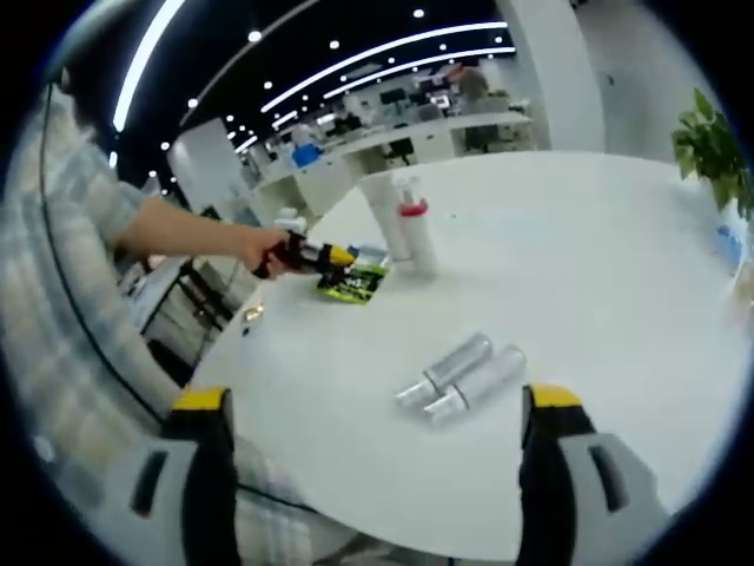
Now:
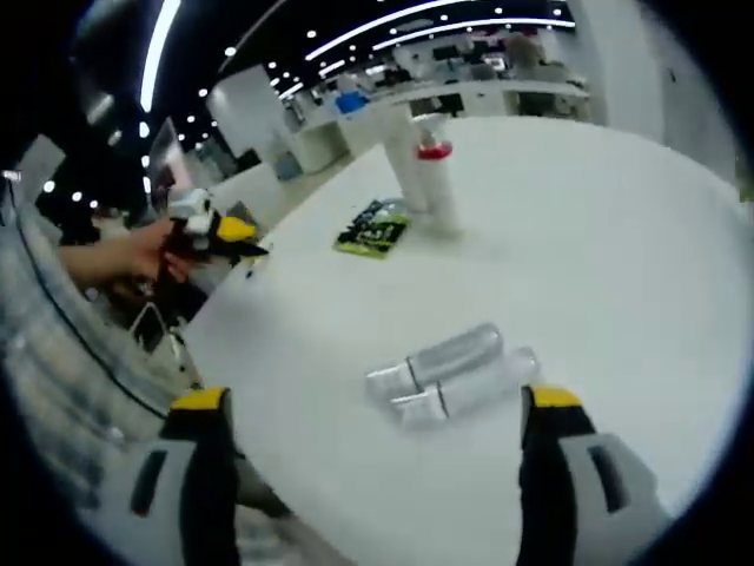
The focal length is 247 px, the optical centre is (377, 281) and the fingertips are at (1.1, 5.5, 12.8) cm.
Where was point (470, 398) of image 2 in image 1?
[480, 389]
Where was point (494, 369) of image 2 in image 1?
[492, 367]
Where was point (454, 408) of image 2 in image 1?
[471, 400]
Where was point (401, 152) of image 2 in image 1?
[386, 212]
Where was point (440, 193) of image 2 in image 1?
[421, 243]
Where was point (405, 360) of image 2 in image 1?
[424, 375]
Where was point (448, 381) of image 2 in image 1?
[461, 381]
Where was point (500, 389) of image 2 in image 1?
[500, 379]
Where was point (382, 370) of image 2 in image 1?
[409, 389]
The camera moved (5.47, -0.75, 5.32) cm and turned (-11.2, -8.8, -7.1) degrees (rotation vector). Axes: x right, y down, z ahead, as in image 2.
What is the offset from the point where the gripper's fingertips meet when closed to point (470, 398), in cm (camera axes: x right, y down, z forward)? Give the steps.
Match in image 1: (480, 389)
Lens distortion: too large to triangulate
Depth: about 16.3 cm
Right of the camera: about 7.1 cm
Down from the camera: about 8.9 cm
Offset = (right, down, depth) - fingertips = (7.1, 8.9, 16.3) - (1.1, 5.5, 12.8) = (6.0, 3.4, 3.5) cm
Would the fingertips close on that exact spot? no
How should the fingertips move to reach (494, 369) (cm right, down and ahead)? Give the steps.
Match in image 1: (492, 367)
Lens distortion: too large to triangulate
Depth: about 16.5 cm
Right of the camera: about 8.9 cm
Down from the camera: about 6.7 cm
Offset = (right, down, depth) - fingertips = (8.9, 6.7, 16.5) - (1.1, 5.5, 12.8) = (7.8, 1.2, 3.7) cm
Would the fingertips close on that exact spot? no
